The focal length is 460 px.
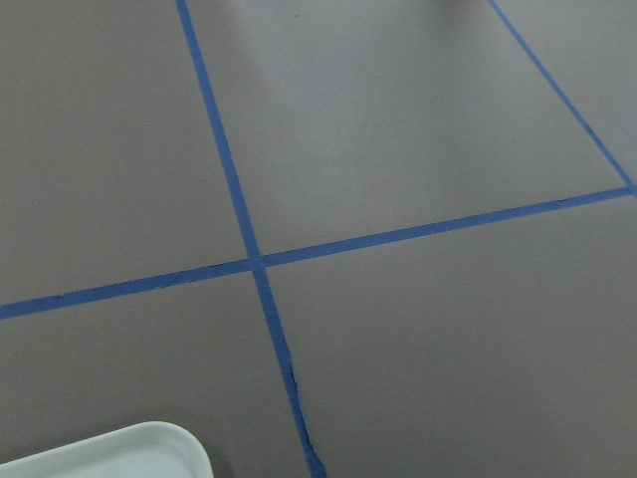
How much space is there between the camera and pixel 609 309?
39.2 centimetres

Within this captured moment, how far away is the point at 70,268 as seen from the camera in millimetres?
316

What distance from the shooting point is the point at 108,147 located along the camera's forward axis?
370mm

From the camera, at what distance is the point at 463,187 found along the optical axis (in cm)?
42.7

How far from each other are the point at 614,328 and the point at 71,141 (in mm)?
467

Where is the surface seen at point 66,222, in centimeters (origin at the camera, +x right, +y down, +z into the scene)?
(-18.1, -1.4, 33.2)

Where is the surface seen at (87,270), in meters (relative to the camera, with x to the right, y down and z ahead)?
(-0.159, 0.020, 0.318)

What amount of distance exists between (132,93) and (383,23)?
0.29m

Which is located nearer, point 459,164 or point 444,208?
point 444,208

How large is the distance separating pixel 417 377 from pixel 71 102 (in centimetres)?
35.3

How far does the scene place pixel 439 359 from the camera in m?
0.34

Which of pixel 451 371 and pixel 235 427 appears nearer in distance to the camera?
pixel 235 427

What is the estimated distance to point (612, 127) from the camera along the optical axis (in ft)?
1.70

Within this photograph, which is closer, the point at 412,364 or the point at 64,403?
the point at 64,403

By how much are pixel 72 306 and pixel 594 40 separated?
26.70 inches

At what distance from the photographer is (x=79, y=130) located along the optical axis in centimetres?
37.3

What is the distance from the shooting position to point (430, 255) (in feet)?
1.25

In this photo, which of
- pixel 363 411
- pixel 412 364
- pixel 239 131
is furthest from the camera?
pixel 239 131

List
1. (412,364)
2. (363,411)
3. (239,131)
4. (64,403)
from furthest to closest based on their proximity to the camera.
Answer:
(239,131) → (412,364) → (363,411) → (64,403)

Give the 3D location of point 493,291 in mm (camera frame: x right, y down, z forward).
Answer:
(142, 40, 377)

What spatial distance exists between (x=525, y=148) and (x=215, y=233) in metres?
0.32

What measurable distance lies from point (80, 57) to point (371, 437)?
0.40 meters

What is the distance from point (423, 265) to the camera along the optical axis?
376 millimetres
